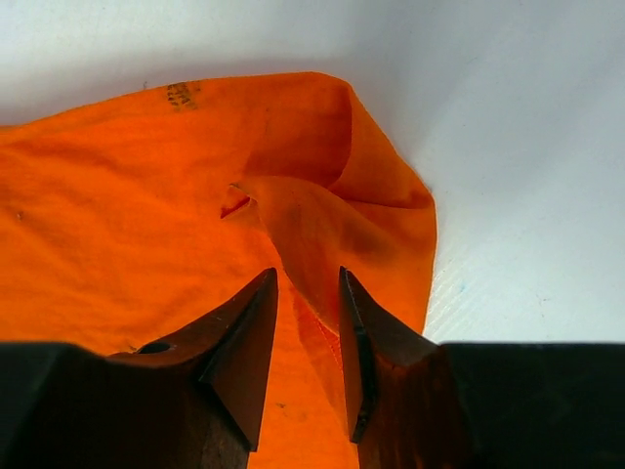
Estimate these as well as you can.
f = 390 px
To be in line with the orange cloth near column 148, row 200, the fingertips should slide 7 cm left.
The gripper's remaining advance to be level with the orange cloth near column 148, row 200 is 4 cm.
